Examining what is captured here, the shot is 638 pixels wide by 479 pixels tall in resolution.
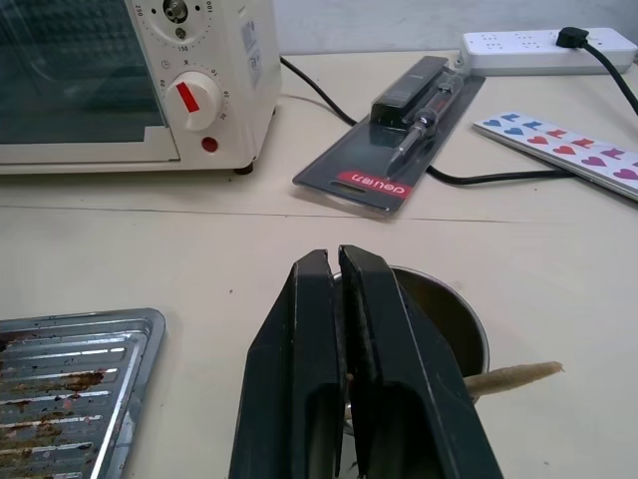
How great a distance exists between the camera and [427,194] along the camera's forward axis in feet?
1.067

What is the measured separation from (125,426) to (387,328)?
0.176 m

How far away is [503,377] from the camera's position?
0.121 metres

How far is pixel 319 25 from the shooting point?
579mm

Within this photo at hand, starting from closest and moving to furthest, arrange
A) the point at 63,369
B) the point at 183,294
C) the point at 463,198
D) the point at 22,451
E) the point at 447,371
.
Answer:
the point at 447,371 → the point at 22,451 → the point at 63,369 → the point at 183,294 → the point at 463,198

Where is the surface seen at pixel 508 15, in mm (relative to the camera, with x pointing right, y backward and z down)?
(270, -539, -309)

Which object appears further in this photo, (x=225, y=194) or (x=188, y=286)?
(x=225, y=194)

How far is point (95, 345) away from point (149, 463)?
0.081 m

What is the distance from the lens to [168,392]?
207 mm

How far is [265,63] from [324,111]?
0.111 meters

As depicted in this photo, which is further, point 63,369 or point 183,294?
point 183,294

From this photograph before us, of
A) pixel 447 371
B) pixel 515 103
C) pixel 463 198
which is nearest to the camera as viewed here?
pixel 447 371

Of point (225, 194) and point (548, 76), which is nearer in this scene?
point (225, 194)

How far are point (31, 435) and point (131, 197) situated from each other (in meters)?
0.220

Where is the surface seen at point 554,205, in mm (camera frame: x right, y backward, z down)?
(184, -299, -26)

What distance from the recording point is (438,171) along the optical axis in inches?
13.45

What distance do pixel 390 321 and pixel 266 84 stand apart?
0.354 metres

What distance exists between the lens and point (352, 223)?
1.003 feet

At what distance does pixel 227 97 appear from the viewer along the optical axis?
0.300 m

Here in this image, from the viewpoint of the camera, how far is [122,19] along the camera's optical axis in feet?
0.915

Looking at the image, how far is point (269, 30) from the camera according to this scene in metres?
0.374

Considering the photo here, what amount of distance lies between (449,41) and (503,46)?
96 millimetres

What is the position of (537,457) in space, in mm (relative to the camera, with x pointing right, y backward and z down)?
(97, -169, 94)
